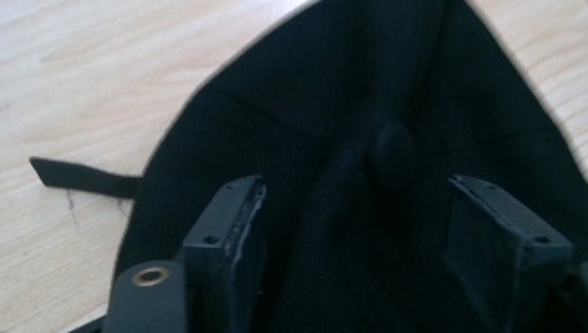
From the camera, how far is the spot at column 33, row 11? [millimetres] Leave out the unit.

268

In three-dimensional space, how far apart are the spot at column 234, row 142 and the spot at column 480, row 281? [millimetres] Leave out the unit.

85

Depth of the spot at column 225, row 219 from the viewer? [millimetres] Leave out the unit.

79

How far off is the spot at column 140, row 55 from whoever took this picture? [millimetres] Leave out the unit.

242

